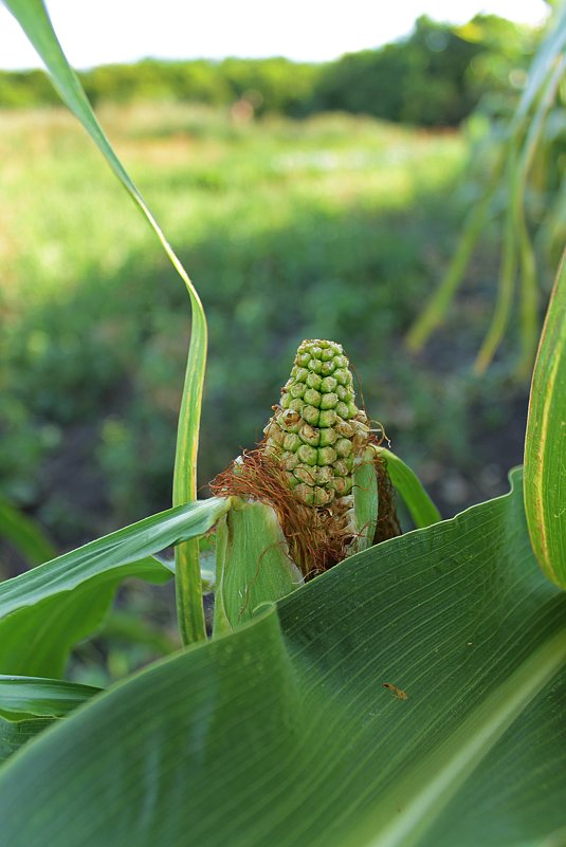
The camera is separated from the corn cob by 52 cm.
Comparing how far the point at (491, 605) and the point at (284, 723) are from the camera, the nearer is the point at (284, 723).
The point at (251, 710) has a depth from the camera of 42 cm.
